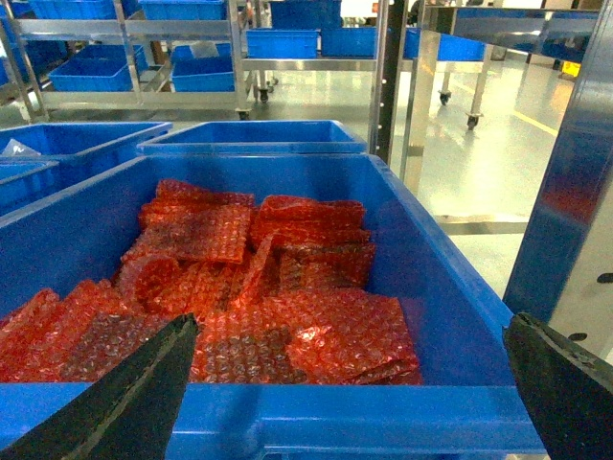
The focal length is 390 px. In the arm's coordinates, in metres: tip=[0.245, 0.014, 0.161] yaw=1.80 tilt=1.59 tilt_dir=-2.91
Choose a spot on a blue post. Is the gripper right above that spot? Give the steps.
Blue post: at (565, 192)
Spot straight below the gripper: (339, 439)
Gap right in the image ~ 0.136 m
Gap up in the image ~ 0.134 m
Image right, in the arm's axes = (cos(yaw), sin(yaw)) = (cos(1.80), sin(1.80)) = (-0.227, 0.974)
Image up, in the arm's axes = (-sin(yaw), cos(yaw)) = (-0.974, -0.227)
Move = gap right * image right + gap up * image up = 0.136 * (-0.227, 0.974) + 0.134 * (-0.974, -0.227) = (-0.161, 0.102) m
New position = tip + move = (0.245, 0.014) + (-0.161, 0.102) = (0.084, 0.116) m
Distance to move = sqrt((-0.161)**2 + 0.102**2) = 0.191 m
Lined up (within 0.02 m)? 0.191 >= 0.02, so no
